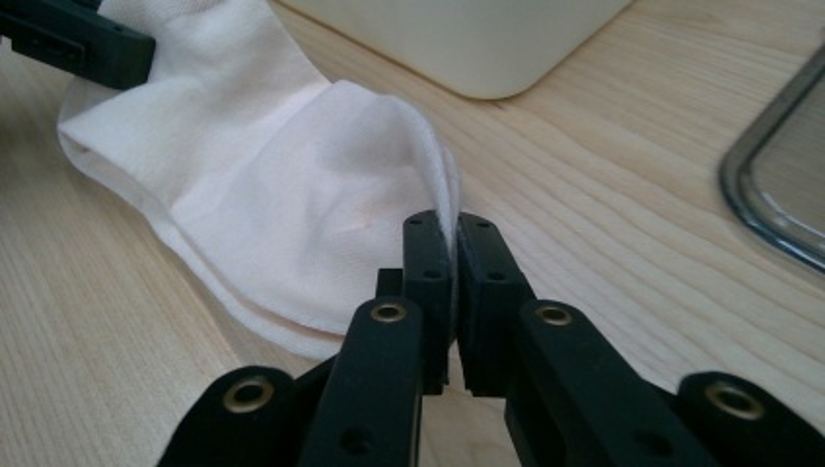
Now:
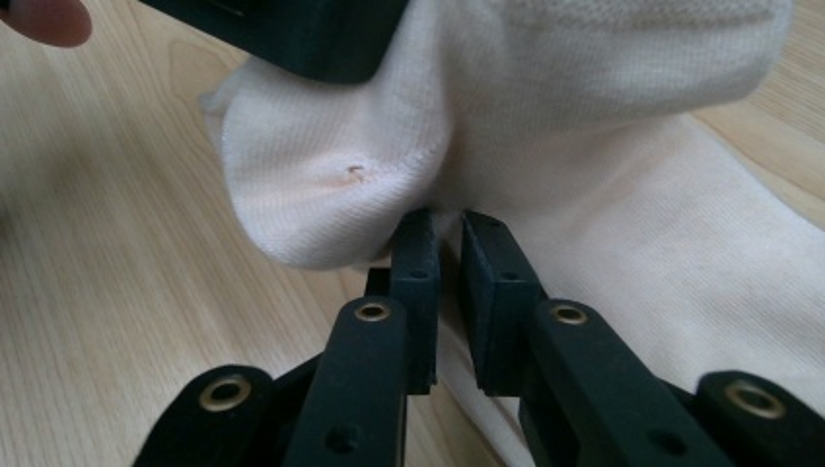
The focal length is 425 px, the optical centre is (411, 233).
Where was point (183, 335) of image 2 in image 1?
[158, 316]
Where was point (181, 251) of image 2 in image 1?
[154, 255]
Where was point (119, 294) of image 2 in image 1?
[103, 292]
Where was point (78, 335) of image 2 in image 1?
[70, 326]
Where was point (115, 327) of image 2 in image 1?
[101, 317]
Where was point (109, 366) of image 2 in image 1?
[97, 346]
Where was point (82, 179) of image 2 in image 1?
[67, 209]
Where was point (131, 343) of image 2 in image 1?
[115, 327]
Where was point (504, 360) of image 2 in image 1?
on the gripper
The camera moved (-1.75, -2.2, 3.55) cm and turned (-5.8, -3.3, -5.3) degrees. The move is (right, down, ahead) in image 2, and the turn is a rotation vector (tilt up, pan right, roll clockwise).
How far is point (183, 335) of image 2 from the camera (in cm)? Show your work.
Match in image 1: (158, 316)
Lens distortion: small
Without the rotation = (158, 316) rotated by (5.8, 3.3, 5.3) degrees = (188, 249)
Shift in y = 249 − 335 = -86 px
Pixels from centre = 249 − 233 = 16 px
Depth = (focal length × move down − pixels from centre × move ahead) / shift = (425 × (-2.2) − 16 × 3.55) / (-86) = (-935 − 56.8) / (-86) = -991.8 / (-86) = 11.5 cm
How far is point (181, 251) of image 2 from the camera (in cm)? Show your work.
Match in image 1: (154, 255)
Lens distortion: small
Without the rotation = (154, 255) rotated by (5.8, 3.3, 5.3) degrees = (187, 190)
Shift in y = 190 − 251 = -61 px
Pixels from centre = 190 − 233 = -43 px
Depth = (focal length × move down − pixels from centre × move ahead) / shift = (425 × (-2.2) − (-43) × 3.55) / (-61) = (-935 − (-152.65)) / (-61) = -782.35 / (-61) = 12.8 cm
